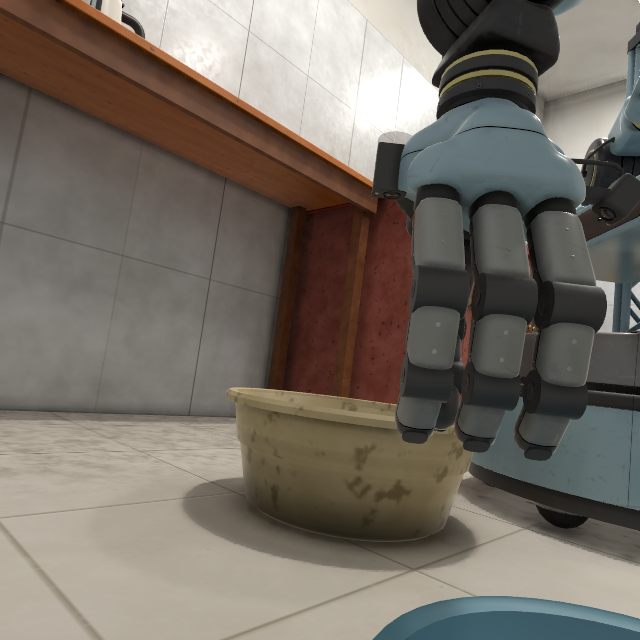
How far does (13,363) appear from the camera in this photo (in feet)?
3.912

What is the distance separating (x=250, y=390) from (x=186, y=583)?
376mm

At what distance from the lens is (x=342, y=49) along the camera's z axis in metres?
2.064

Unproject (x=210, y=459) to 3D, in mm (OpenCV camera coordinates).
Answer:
(-206, 263, 907)

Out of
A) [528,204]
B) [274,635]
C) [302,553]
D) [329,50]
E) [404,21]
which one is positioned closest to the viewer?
[528,204]

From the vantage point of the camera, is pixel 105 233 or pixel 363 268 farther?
pixel 363 268

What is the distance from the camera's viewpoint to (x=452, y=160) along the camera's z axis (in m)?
0.246

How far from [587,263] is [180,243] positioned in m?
1.428

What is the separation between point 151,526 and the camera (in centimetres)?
51.4

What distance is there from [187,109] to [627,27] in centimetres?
320.1

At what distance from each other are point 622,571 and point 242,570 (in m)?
0.450

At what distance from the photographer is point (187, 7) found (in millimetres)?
1527

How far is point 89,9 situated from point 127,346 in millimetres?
833

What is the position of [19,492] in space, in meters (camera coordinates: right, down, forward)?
(-0.356, 0.204, 0.571)

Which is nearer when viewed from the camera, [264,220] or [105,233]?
[105,233]

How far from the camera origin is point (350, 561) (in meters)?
0.488

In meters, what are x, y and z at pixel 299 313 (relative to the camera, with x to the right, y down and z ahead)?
(-0.078, -0.025, 1.833)

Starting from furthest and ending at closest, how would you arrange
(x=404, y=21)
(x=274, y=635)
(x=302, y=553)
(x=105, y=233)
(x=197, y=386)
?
(x=404, y=21)
(x=197, y=386)
(x=105, y=233)
(x=302, y=553)
(x=274, y=635)

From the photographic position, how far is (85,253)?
4.306 feet

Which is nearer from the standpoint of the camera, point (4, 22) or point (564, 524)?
point (564, 524)

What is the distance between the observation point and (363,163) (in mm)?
2178

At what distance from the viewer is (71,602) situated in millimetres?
343

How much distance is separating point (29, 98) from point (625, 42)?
138.75 inches
